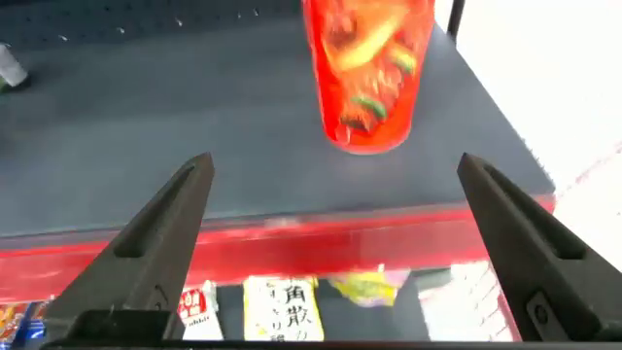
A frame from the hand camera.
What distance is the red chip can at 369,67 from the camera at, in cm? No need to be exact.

Depth: 18 cm.

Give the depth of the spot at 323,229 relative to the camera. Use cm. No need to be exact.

20 cm from the camera.

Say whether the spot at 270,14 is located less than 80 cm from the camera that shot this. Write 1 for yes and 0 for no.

1

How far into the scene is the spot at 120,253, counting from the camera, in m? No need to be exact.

The camera is 0.08 m from the spot at 120,253.

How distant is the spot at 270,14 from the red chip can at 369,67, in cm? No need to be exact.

I get 27 cm.

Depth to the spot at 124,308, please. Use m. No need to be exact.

The depth is 0.06 m.

